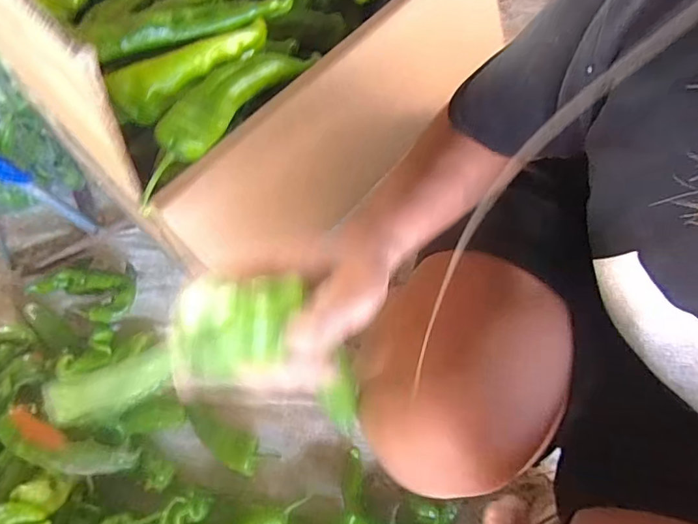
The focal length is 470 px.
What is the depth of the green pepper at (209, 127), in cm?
44.8
